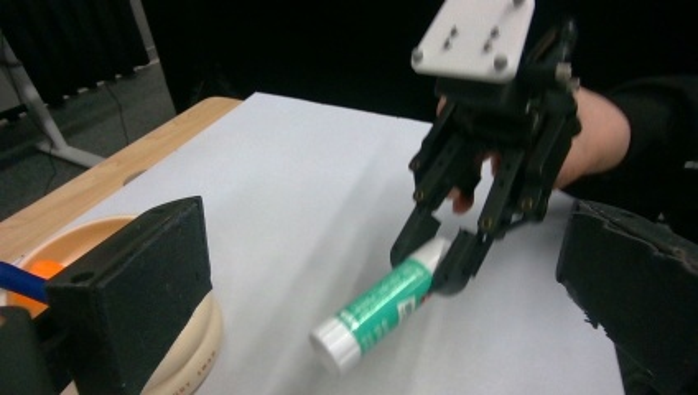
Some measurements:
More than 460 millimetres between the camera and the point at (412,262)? no
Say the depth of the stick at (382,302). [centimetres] 18.6 centimetres
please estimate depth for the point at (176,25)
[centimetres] 129.7 centimetres
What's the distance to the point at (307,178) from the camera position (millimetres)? 430 millimetres
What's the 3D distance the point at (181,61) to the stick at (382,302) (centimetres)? 149.0 centimetres
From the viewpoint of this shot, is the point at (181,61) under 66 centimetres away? no
